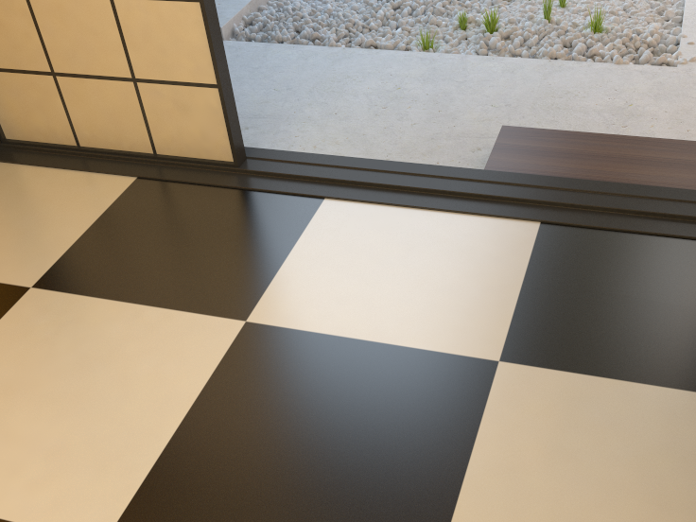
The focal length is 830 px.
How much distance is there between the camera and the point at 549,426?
1.78m

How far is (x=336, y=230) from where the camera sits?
2465 millimetres

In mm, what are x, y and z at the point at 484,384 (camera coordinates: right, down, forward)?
(316, 285, 1901)

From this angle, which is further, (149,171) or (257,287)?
(149,171)

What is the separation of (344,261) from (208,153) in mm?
731

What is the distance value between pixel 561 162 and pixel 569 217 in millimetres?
377

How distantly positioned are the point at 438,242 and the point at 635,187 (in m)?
0.63

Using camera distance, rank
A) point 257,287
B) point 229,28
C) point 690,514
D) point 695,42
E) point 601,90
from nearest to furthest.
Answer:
point 690,514
point 257,287
point 601,90
point 695,42
point 229,28

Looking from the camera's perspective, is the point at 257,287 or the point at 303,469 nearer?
the point at 303,469

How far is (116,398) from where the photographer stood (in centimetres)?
198

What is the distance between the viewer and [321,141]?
3.18 meters

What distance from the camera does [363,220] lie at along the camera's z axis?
2491mm

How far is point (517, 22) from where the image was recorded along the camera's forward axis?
3967 mm

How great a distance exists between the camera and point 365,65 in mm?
3680

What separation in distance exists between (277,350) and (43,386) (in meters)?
0.57

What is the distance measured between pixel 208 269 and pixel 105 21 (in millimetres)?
857

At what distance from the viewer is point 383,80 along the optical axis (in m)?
3.55

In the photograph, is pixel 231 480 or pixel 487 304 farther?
pixel 487 304

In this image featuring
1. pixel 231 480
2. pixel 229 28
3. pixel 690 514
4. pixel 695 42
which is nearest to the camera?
pixel 690 514

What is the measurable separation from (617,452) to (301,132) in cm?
193

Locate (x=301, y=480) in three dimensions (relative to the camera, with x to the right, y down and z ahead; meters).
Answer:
(-0.10, 0.46, 1.73)

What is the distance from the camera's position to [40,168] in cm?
293

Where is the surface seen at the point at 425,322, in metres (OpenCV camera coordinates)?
(0.19, 0.16, 2.09)
